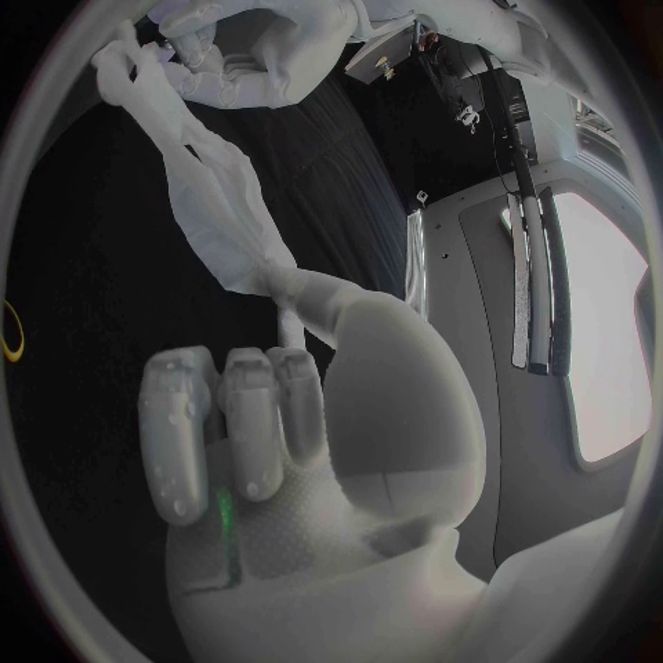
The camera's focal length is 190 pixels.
Query: How far back from the lens is the surface at (471, 258)?
A: 147.3 centimeters
B: 69.0 centimeters
Result: A
Query: distance from camera to the surface at (199, 276)?
A: 77.5 centimeters
B: 44.3 centimeters
Result: B
Query: Does the camera see the surface at (365, 196) from a shorter distance than the surface at (180, 260)?
A: No
B: Yes
Result: A
Query: distance from camera to the surface at (290, 231)?
A: 76.8 centimeters
B: 134.8 centimeters
C: 236.7 centimeters
D: 415.7 centimeters
Result: A
Query: Does the surface at (361, 254) or the surface at (205, 294) sit farther from the camera?
A: the surface at (361, 254)
B: the surface at (205, 294)
Result: A
